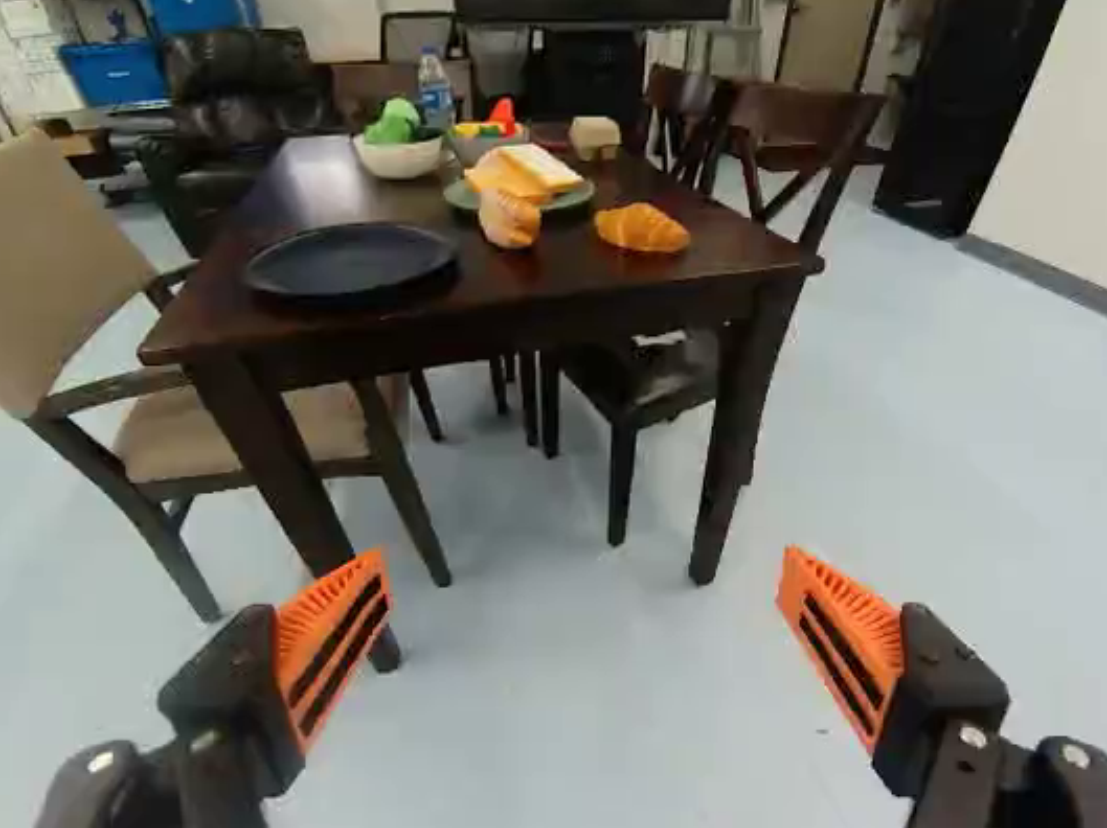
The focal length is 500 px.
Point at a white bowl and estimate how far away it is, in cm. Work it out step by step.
Position in the image: (386, 159)
Edges: (358, 156), (439, 158)
Apparent span = sqrt((439 - 358)^2 + (158 - 156)^2) = 81 px
True span ≈ 14.4 cm
Depth = focal length * true span / apparent span = 500 * 14.4 / 81 = 88.9 cm
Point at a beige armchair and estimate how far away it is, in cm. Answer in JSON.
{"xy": [13, 264], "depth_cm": 67.7}
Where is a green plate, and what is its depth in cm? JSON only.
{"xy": [461, 193], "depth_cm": 83.0}
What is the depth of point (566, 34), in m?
2.968
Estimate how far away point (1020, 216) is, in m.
2.561
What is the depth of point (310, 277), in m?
0.603
